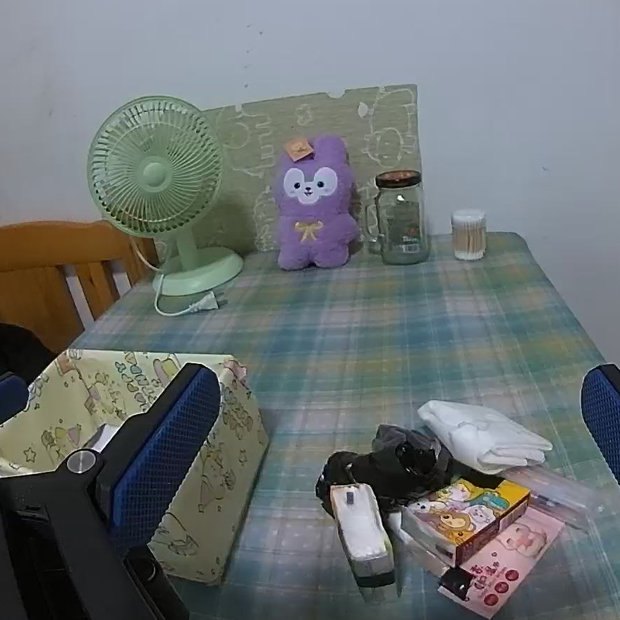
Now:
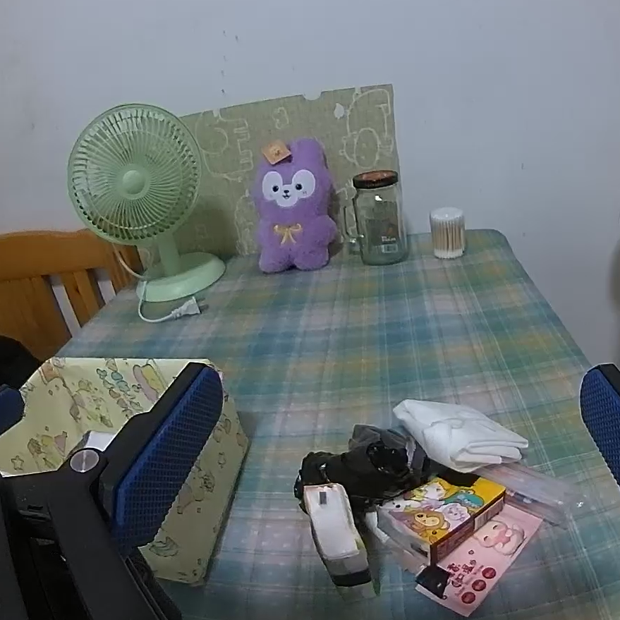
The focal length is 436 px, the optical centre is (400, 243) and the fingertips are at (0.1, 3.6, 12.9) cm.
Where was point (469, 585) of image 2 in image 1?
[492, 587]
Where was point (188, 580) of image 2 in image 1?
[205, 579]
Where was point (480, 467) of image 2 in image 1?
[505, 469]
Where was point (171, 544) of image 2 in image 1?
[191, 542]
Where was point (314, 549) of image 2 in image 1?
[339, 550]
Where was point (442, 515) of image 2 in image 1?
[468, 516]
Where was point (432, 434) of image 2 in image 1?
[459, 436]
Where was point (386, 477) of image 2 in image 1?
[413, 477]
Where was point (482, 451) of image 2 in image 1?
[508, 453]
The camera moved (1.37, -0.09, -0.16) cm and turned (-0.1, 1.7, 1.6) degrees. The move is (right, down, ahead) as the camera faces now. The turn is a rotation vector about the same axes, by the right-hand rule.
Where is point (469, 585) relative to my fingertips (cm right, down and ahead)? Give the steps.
Same point in image 1: (492, 587)
Lens distortion: too large to triangulate
Depth ≈ 20.5 cm
Right of the camera ≈ 4.3 cm
Down from the camera ≈ 21.1 cm
Offset = (right, down, depth) - fingertips = (4.3, 21.1, 20.5) - (0.1, 3.6, 12.9) = (4.2, 17.5, 7.6) cm
Would closing now pinch that exact spot? no
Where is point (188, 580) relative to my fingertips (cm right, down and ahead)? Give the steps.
Same point in image 1: (205, 579)
Lens distortion: too large to triangulate
Depth ≈ 20.0 cm
Right of the camera ≈ -14.2 cm
Down from the camera ≈ 22.6 cm
Offset = (right, down, depth) - fingertips = (-14.2, 22.6, 20.0) - (0.1, 3.6, 12.9) = (-14.3, 19.0, 7.1) cm
Would closing now pinch that exact spot? no
